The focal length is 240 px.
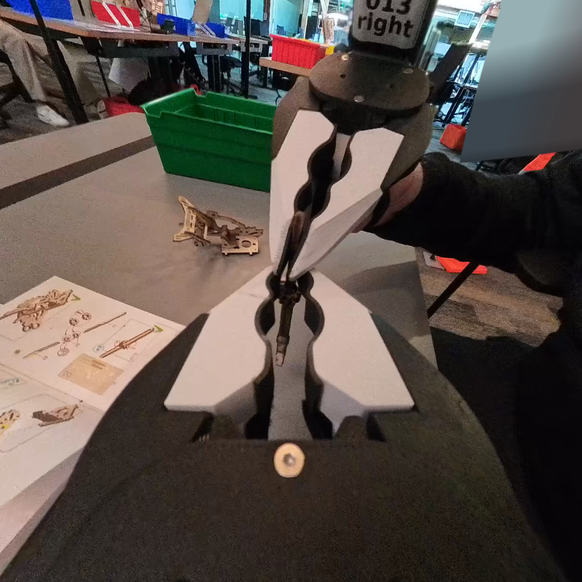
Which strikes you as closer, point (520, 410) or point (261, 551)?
point (261, 551)

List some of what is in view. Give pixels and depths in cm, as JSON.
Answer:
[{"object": "green bin", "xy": [214, 138], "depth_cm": 40.2}, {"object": "thin dark wooden rod", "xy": [285, 324], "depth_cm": 13.8}, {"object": "grey table", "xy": [94, 226], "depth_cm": 32.6}, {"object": "instruction sheet", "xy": [63, 346], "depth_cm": 20.9}]

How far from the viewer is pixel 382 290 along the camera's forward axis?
325 mm

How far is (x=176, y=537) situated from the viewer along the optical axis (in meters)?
0.040

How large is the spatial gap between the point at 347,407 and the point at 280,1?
7.406m

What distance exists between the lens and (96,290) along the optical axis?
258 mm

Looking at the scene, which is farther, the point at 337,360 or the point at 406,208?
the point at 406,208

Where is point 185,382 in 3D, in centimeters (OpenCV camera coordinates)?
(-3.0, 2.6, 6.9)

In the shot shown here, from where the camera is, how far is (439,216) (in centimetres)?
24.5

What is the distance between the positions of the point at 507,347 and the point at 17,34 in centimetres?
351.0

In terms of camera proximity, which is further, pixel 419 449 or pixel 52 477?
pixel 52 477

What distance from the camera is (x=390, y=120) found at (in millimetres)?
143

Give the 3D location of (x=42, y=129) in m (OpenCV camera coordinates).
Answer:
(-2.160, -1.399, 2.121)

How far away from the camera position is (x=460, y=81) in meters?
4.734

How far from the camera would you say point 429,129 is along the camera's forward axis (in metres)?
0.137

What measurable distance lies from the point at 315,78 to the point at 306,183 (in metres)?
0.079

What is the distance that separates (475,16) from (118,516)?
7.555 m

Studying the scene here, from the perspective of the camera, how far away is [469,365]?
266mm
